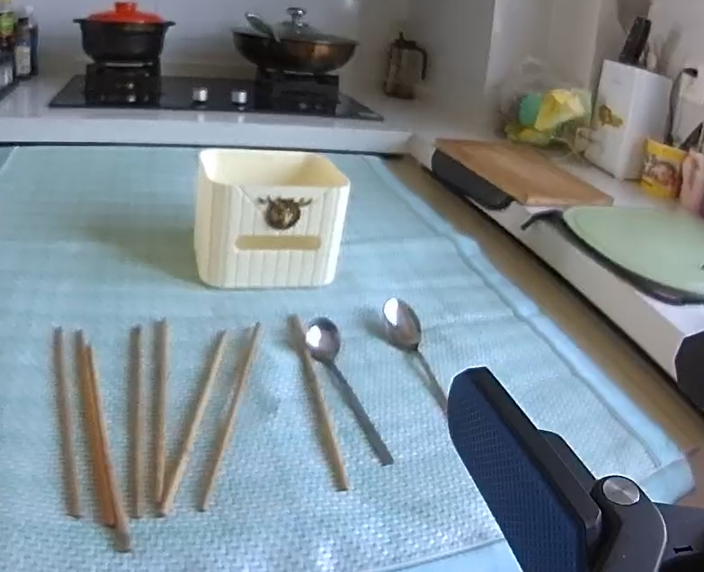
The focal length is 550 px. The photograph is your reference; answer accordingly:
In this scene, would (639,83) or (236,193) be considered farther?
(639,83)

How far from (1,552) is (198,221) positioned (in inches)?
17.07

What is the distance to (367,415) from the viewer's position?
47.4cm

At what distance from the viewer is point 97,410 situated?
40.8cm

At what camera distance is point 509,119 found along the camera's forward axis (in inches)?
50.37

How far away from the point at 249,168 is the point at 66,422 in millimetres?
396

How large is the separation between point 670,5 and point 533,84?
0.422 metres

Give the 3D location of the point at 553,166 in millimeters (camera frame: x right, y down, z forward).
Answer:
(408, -218, 1038)

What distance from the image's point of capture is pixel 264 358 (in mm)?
514

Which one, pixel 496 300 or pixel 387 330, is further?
pixel 496 300

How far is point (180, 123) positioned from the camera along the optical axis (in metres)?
1.007

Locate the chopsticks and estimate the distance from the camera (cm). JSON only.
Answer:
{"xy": [160, 417], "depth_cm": 41.5}

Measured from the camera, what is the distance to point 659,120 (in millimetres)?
1103

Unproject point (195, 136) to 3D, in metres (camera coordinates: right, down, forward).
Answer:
(-0.302, -0.293, 1.029)

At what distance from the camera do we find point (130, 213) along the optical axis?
2.436 ft

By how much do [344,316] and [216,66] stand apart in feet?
3.878

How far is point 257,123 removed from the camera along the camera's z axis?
41.96 inches

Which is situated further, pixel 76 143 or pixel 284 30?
pixel 284 30
